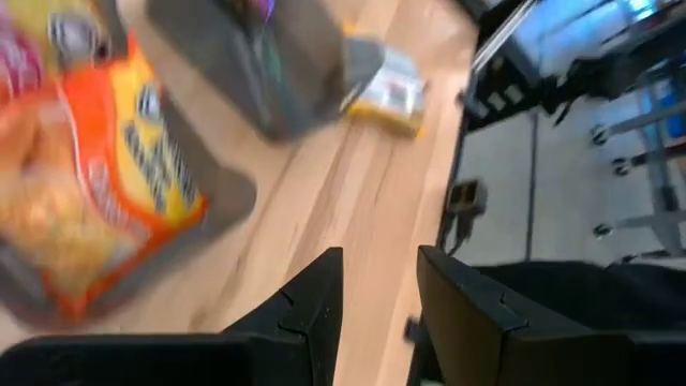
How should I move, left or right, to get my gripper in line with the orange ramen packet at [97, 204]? left
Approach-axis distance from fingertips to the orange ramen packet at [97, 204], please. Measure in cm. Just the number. 7.0
